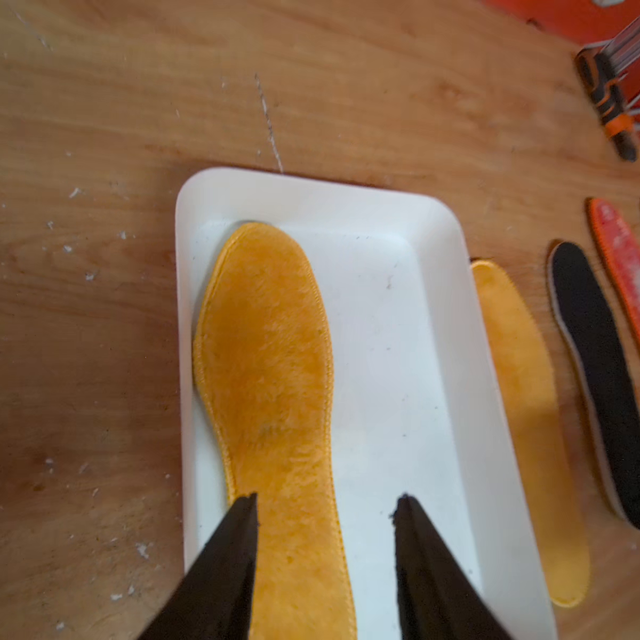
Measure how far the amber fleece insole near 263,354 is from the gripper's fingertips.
12 cm
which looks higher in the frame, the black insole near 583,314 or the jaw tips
the black insole near 583,314
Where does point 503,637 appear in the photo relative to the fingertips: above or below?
below
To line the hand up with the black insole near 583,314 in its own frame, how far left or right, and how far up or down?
right: 25 cm, down: 7 cm
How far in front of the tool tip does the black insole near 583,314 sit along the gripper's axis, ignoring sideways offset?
24 cm
